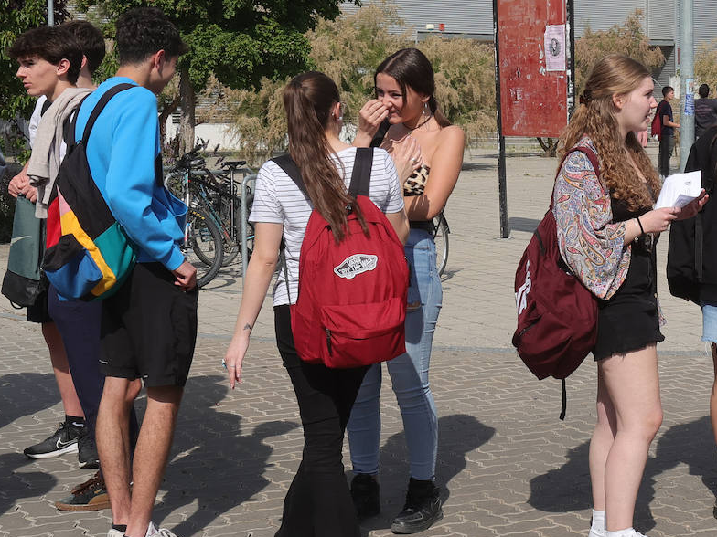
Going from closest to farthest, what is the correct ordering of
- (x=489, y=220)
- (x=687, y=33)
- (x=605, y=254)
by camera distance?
(x=605, y=254)
(x=687, y=33)
(x=489, y=220)

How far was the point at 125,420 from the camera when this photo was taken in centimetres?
480

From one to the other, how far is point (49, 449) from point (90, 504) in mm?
976

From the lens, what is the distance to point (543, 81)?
1514 centimetres

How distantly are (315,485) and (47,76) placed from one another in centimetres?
236

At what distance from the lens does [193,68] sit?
25494 millimetres

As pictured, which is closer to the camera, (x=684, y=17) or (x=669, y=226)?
(x=669, y=226)

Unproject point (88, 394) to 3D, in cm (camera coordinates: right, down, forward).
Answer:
(-118, 56, 553)

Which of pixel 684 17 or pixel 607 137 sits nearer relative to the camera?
pixel 607 137

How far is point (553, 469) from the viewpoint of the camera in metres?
5.72

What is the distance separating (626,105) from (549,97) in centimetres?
1101

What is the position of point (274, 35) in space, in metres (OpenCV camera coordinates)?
(-1.67, -4.70, 25.09)

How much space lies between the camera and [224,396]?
295 inches

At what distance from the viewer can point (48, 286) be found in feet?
19.5

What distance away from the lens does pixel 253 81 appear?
2608cm

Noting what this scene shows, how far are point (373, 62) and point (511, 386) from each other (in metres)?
26.1

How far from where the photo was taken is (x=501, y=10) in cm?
1542

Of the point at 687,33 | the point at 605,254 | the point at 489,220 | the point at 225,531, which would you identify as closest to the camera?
the point at 605,254

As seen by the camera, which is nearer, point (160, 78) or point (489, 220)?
point (160, 78)

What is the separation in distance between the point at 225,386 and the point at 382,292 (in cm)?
384

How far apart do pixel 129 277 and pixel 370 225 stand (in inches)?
39.5

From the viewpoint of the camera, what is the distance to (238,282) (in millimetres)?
12631

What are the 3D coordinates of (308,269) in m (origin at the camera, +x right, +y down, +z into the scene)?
(-0.16, 0.00, 4.13)
